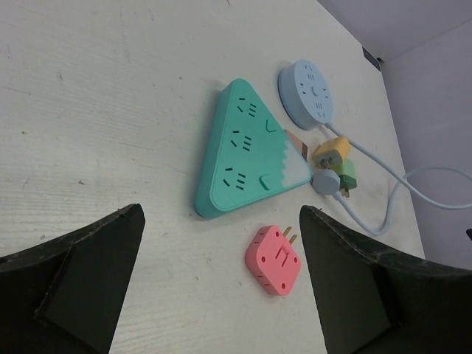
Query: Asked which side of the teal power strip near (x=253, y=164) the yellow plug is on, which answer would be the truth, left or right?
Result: Right
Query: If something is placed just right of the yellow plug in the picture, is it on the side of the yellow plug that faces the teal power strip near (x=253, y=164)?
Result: No
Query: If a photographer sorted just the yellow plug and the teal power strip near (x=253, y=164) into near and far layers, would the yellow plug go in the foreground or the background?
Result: The background
